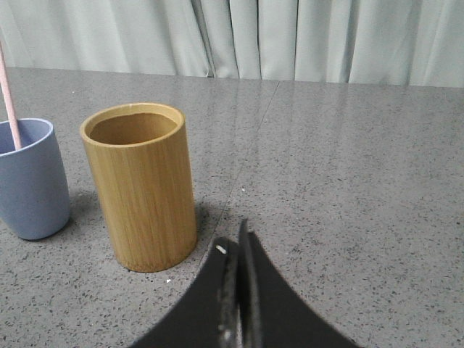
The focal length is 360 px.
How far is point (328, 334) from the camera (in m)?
0.06
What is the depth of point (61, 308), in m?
0.29
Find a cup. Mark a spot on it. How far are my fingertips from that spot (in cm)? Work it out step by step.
Where the fingertips would meet: at (239, 263), depth ~ 11.7 cm
Cup: at (29, 182), depth ~ 32.4 cm
Ahead = object depth - fingertip depth = 32.4 - 11.7 = 20.7 cm
Right of the fingertips ~ -18.3 cm
Down from the fingertips ~ -1.7 cm
Distance = sqrt(ahead**2 + right**2 + down**2) = sqrt(20.7**2 + (-18.3)**2 + (-1.7)**2) = 27.7 cm
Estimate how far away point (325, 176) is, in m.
0.44
